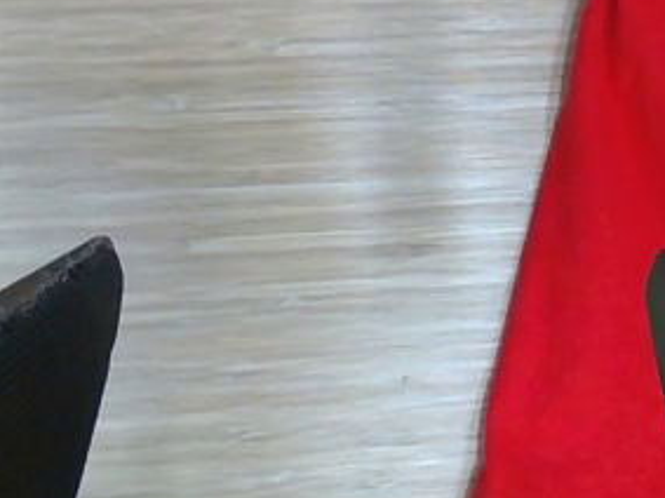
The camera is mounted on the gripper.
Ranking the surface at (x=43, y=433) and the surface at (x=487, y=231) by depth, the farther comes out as the surface at (x=487, y=231).
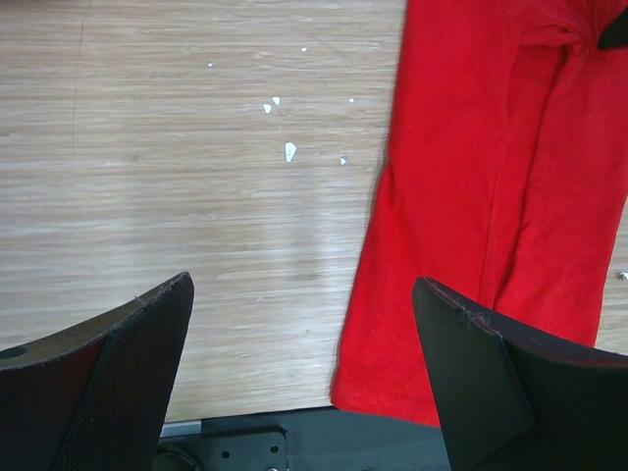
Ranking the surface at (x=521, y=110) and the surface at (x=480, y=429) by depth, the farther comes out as the surface at (x=521, y=110).
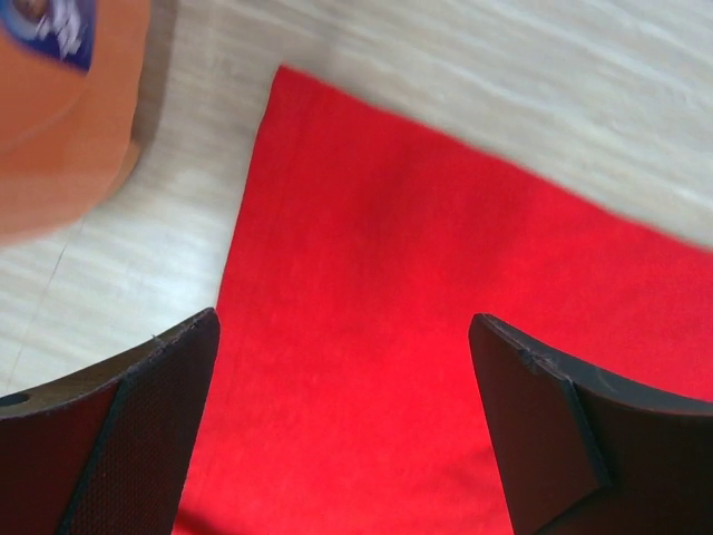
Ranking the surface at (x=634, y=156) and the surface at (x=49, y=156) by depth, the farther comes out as the surface at (x=634, y=156).
